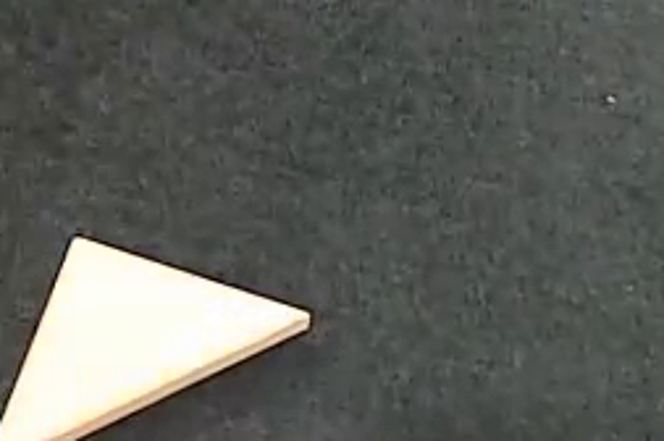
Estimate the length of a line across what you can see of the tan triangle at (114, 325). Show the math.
Actual size ≈ 2.6 cm
Edge pixels: (74, 240), (152, 404)
Size in the image = √((152 - 74)² + (404 - 240)²) = 182 px
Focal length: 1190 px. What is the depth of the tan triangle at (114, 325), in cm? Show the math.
Depth = focal length × actual size / size in the image = 1190 × 2.6 / 182 = 17.0 cm
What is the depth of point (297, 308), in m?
0.178
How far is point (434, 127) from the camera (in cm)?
19.0
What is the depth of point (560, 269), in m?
0.188
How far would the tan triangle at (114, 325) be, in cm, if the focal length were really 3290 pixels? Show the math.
Depth = focal length × actual size / size in the image = 3290 × 2.6 / 182 = 47.0 cm
